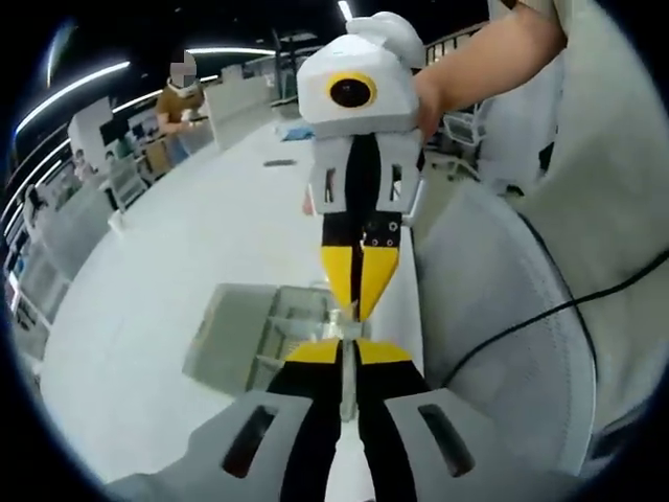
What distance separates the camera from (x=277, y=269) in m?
0.374

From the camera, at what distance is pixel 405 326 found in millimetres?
288

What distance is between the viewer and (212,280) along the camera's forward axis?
355 mm

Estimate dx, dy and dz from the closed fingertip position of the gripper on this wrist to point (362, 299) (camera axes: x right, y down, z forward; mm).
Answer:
(14, -16, 7)

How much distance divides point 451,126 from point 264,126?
1921mm

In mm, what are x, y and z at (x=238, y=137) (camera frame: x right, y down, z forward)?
(-623, -625, 1099)

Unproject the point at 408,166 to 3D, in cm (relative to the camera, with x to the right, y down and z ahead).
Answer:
(4.2, -4.9, 13.4)

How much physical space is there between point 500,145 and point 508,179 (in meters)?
0.397

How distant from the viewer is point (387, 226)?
0.432ft

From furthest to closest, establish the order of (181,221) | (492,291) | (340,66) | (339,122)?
(181,221), (492,291), (339,122), (340,66)

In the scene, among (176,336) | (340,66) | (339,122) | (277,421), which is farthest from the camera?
(176,336)

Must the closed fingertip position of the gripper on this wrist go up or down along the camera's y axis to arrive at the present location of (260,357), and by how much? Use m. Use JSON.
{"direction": "down", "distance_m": 0.078}

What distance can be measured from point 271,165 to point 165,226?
16.51 inches

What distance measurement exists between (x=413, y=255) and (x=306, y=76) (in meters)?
0.346

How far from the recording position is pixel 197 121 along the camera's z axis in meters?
1.005

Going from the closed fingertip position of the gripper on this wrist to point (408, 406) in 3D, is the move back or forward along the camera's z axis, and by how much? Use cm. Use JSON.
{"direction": "back", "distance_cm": 7.1}

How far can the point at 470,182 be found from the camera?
281mm

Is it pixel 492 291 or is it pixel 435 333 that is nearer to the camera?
pixel 492 291

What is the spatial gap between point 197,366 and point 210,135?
1.515m

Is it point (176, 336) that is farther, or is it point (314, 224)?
point (314, 224)

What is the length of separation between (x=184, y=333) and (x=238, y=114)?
4.123 ft

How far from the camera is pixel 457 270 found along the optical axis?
28.7cm

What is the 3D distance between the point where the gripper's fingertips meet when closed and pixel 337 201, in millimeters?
80

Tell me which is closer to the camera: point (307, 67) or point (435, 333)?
point (307, 67)

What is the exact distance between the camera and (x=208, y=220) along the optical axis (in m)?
0.503

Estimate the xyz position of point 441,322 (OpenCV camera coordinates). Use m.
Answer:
(0.142, 0.115, 0.285)

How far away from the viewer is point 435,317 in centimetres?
29.9
